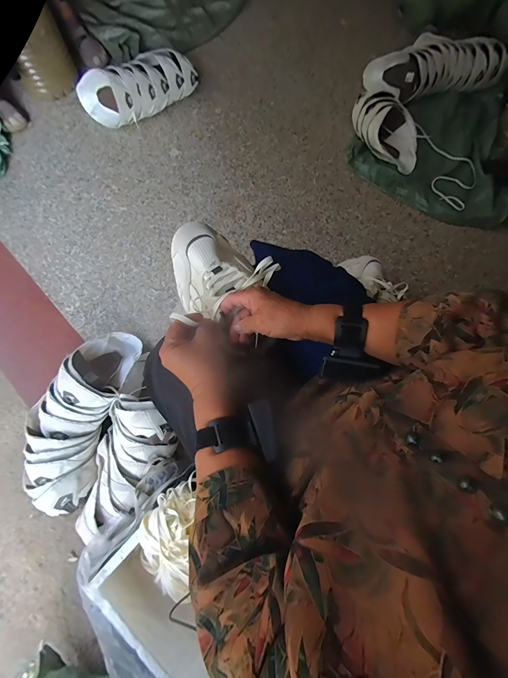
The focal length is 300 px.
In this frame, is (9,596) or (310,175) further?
(310,175)

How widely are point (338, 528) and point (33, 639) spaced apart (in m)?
0.97

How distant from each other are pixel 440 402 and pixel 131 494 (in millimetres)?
655

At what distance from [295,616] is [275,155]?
4.022ft

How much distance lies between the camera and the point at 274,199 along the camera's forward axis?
1.00m

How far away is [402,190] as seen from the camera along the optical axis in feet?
3.36

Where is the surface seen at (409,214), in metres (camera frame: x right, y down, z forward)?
(0.524, -0.418, 1.003)

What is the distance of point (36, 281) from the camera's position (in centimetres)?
91.3

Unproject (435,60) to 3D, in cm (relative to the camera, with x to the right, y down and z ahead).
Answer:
(65.1, -99.6, 106.2)

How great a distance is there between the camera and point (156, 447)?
69.2 cm

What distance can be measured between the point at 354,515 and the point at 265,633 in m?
0.10

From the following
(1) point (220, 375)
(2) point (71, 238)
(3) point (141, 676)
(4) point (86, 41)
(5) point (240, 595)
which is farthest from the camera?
(4) point (86, 41)

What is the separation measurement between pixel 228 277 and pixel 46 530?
32.50 inches

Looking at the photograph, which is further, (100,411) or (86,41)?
(86,41)

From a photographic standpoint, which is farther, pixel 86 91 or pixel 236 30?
pixel 236 30

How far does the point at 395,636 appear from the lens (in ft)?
0.50

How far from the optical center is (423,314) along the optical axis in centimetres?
31.7

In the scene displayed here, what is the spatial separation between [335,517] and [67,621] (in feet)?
2.97

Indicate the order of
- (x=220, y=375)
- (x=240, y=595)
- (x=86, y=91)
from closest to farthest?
(x=240, y=595) < (x=220, y=375) < (x=86, y=91)

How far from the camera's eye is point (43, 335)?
84.3cm

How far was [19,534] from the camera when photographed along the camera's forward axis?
0.76 m

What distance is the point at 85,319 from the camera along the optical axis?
88.4 cm

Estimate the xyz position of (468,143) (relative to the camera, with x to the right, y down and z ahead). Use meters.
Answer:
(0.759, -0.689, 1.049)
